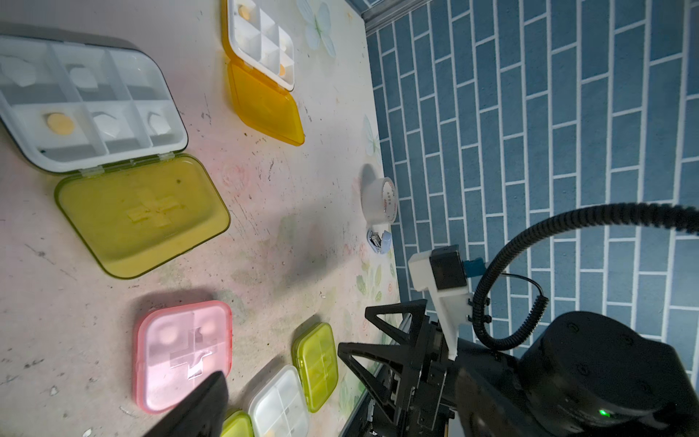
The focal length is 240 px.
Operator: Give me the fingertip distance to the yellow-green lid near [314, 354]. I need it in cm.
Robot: approx. 25.7 cm
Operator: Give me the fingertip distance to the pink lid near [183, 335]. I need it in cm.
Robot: approx. 16.4 cm
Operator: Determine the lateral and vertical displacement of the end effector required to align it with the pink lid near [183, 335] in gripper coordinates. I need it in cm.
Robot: 12.7 cm to the left; 6.8 cm down
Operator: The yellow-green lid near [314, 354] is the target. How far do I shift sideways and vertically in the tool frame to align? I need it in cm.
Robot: 3.6 cm to the left; 19.5 cm down
